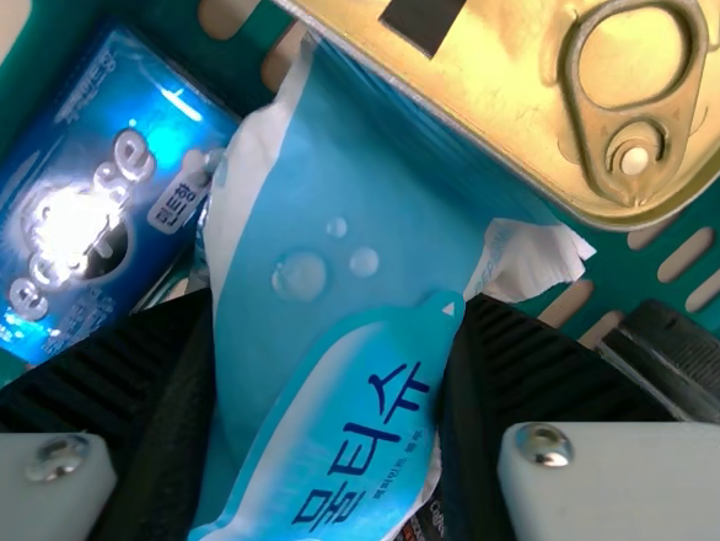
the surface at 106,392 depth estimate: 82 mm.
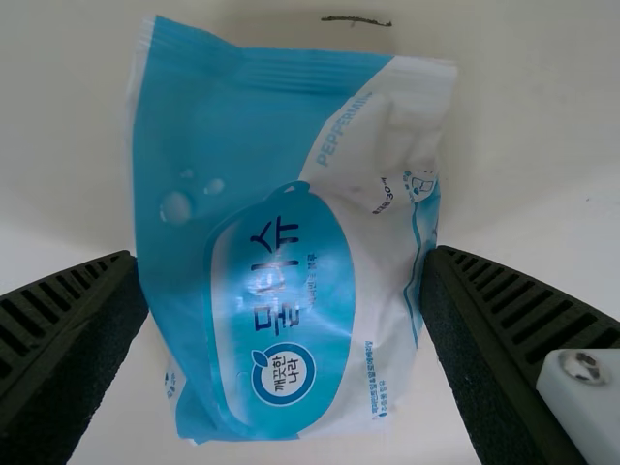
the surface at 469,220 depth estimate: 148 mm.
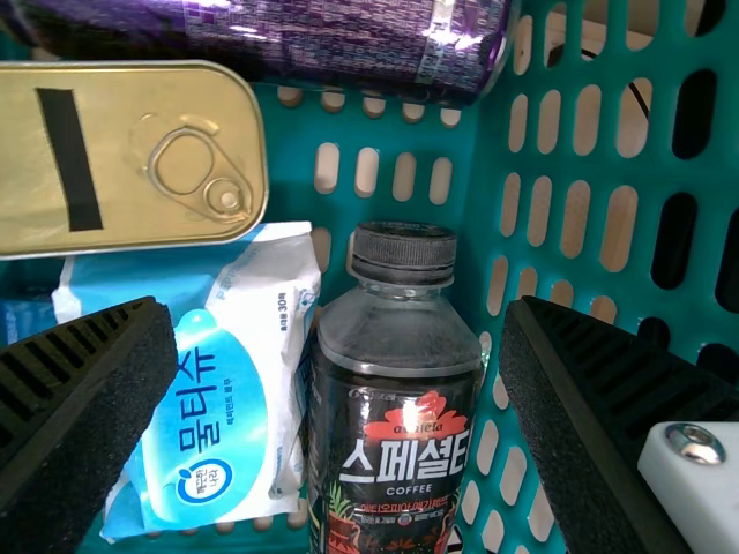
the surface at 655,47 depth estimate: 125 mm.
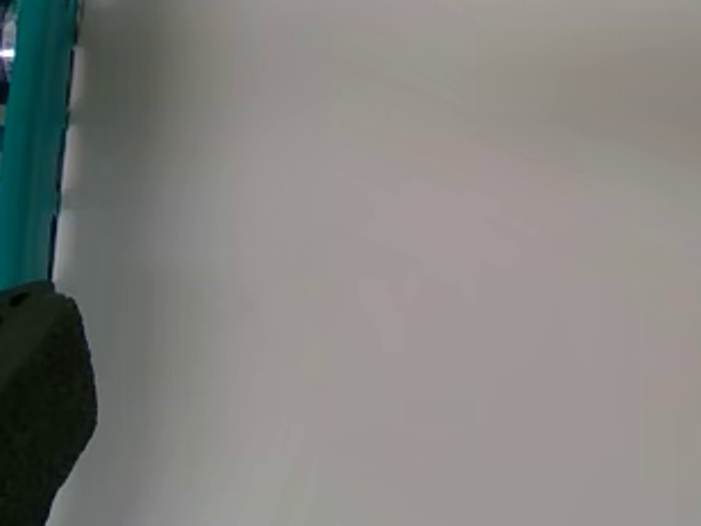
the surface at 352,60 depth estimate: 363 mm.
